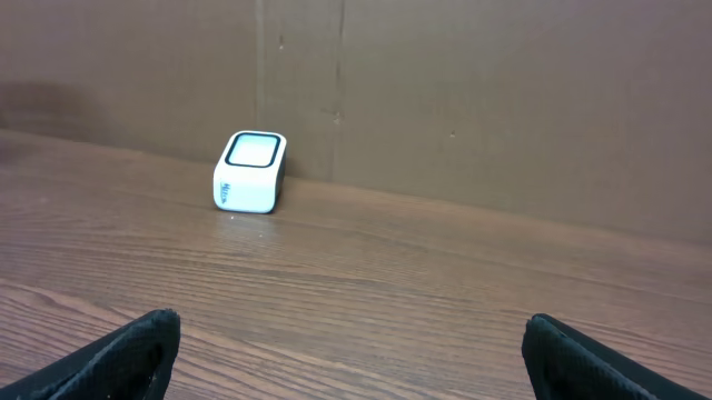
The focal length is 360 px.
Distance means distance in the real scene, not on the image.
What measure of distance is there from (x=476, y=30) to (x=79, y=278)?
1.887ft

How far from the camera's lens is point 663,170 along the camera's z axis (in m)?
0.52

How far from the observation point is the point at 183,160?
69.1cm

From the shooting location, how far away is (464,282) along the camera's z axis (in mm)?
414

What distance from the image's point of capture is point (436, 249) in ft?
1.56

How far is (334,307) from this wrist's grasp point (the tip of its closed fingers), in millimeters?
277

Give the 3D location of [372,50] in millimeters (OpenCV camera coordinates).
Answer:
(30, -226, 550)

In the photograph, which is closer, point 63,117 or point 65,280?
point 65,280

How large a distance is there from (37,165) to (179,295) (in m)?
0.48

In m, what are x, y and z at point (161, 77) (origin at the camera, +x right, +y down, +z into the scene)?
(-0.348, -0.221, 0.654)

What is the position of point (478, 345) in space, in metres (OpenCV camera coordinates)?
(0.116, 0.135, 0.331)

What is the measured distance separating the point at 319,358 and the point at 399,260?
0.571 ft

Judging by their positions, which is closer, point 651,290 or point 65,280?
point 65,280

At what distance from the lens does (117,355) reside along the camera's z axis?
7.2 centimetres

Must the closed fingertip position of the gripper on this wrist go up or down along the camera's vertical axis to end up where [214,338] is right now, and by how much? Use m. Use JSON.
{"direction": "down", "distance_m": 0.088}

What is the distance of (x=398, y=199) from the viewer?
60.8 centimetres

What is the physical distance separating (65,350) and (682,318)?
1.966 feet

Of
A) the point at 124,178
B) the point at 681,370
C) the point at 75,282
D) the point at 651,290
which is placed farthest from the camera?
the point at 124,178

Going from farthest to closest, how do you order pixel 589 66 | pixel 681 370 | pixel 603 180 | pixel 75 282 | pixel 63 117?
pixel 63 117, pixel 603 180, pixel 589 66, pixel 75 282, pixel 681 370

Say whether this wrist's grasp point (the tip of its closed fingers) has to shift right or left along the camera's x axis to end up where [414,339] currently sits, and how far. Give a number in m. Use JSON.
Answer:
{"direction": "right", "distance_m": 0.057}

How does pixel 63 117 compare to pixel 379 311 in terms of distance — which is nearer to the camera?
pixel 379 311

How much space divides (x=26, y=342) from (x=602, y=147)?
0.70 metres

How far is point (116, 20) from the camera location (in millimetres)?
634

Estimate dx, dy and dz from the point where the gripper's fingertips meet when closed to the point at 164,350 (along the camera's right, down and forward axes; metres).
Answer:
(-0.047, 0.003, -0.006)

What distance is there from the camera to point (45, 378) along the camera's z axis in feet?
0.20

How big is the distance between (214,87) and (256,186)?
25.0cm

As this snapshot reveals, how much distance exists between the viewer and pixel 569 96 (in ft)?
1.68
